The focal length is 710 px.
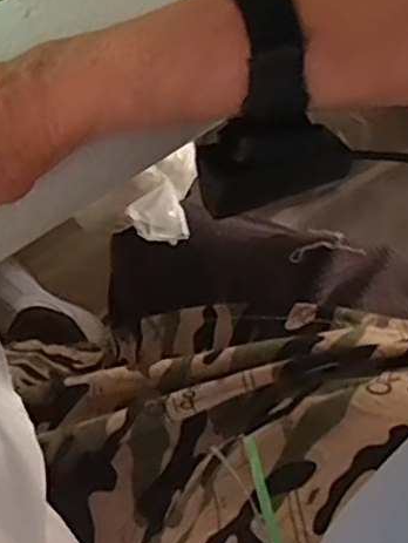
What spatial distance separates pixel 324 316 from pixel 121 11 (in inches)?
9.54

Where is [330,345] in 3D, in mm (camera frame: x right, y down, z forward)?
(77, 45, 449)

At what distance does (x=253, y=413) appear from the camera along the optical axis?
1.433 feet

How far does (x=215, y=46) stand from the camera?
0.282 m

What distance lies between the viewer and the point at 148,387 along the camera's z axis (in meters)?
0.476

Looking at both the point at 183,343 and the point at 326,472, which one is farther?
the point at 183,343

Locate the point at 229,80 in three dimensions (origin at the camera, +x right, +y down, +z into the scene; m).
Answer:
(0.010, -0.079, 0.288)

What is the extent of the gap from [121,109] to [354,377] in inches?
8.81

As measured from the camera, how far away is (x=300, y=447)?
14.92 inches

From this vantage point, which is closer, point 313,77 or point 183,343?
point 313,77

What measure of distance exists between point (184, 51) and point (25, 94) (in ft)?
0.224

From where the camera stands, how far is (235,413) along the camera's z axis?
453 millimetres

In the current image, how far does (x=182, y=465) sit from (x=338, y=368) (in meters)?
0.117

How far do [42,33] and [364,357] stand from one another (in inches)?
10.22

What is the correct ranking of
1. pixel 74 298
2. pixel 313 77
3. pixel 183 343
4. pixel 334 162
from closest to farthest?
pixel 313 77 → pixel 334 162 → pixel 183 343 → pixel 74 298

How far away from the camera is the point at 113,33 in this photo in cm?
29.3

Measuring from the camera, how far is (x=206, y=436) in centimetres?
45.8

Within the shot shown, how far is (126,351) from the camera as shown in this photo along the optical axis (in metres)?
0.627

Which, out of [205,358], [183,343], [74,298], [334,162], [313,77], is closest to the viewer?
[313,77]

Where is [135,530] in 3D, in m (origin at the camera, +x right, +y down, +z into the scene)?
(-0.043, 0.157, 0.443)

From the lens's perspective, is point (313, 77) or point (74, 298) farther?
point (74, 298)

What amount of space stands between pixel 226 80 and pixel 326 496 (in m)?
0.203

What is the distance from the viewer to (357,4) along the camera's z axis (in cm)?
28.0
